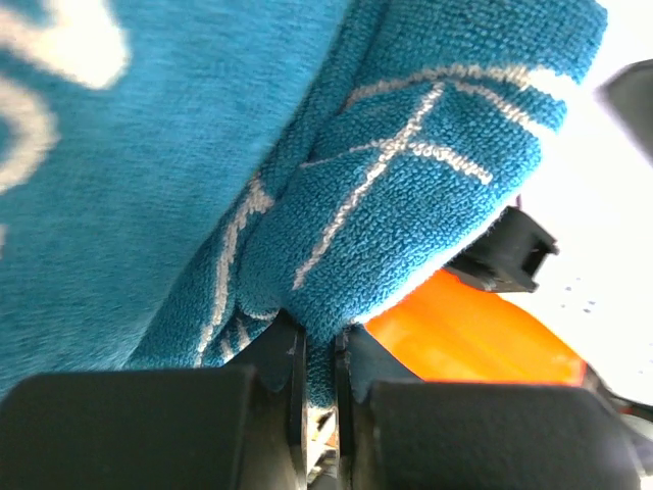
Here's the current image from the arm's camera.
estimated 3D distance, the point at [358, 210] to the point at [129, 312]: 6.4 centimeters.
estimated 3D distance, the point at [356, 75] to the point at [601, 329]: 42.9 centimeters.
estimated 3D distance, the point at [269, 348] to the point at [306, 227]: 3.8 centimeters.
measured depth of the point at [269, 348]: 8.8 centimeters.
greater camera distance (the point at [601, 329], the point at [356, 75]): The point at [601, 329].
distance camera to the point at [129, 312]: 9.6 centimeters.
